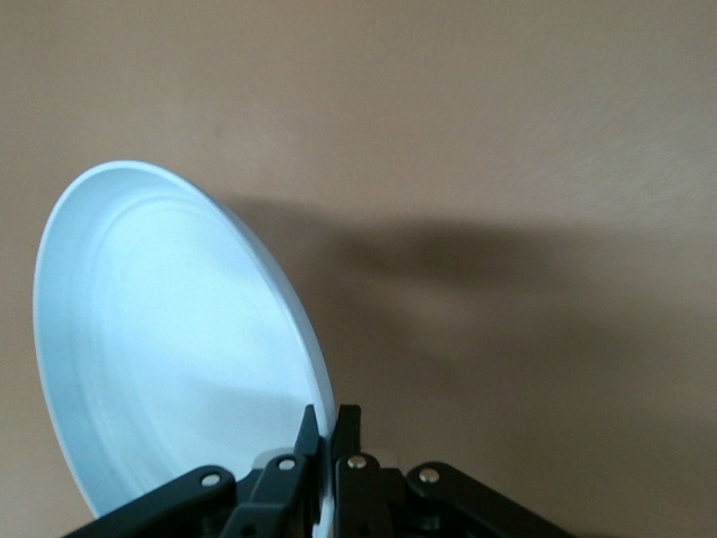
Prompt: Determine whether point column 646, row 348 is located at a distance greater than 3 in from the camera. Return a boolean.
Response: true

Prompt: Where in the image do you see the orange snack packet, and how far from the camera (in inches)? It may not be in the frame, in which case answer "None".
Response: None

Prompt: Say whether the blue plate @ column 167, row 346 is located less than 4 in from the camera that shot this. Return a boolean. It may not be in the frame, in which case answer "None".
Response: false

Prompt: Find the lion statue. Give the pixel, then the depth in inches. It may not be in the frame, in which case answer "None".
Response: None

